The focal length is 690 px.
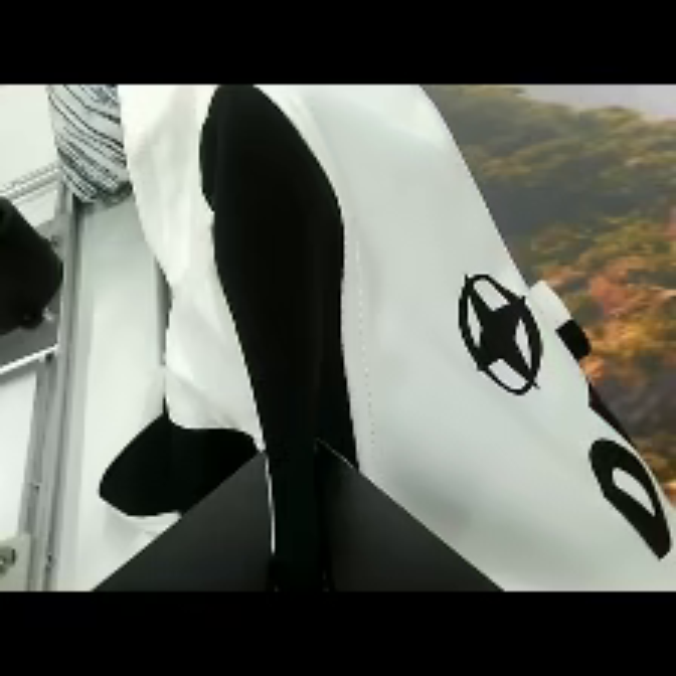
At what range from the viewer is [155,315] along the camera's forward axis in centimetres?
57.7

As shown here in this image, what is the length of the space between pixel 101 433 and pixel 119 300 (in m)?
0.146

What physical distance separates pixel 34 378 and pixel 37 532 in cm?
15.3

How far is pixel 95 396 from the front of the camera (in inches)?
21.10

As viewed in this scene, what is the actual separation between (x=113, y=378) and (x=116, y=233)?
0.194m

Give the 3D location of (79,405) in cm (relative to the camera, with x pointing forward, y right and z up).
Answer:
(53.4, -16.4, -2.4)

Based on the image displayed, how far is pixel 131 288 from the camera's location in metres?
0.612

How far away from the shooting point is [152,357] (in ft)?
1.780

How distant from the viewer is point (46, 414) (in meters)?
0.535

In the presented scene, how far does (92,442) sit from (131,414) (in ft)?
0.112

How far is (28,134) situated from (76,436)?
1.665 ft

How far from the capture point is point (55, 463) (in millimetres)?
498

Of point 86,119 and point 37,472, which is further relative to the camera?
point 86,119

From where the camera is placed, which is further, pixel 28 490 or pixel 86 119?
pixel 86 119

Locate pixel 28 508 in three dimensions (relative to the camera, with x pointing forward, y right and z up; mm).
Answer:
(476, -181, -92)

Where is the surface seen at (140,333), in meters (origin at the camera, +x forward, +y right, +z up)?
(0.567, -0.125, 0.034)

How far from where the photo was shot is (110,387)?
536 mm

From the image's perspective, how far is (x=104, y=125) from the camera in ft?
2.258

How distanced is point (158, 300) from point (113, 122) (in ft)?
0.728

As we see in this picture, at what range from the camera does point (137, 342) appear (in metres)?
0.561
